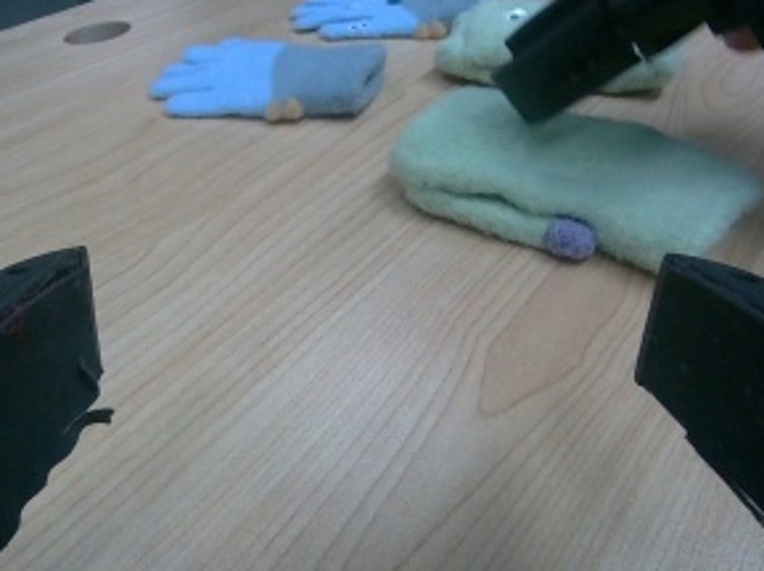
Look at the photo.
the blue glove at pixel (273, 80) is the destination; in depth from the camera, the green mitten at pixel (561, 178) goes farther
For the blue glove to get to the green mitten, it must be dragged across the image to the right.
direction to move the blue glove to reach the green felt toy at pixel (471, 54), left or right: right
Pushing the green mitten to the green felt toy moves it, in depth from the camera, farther
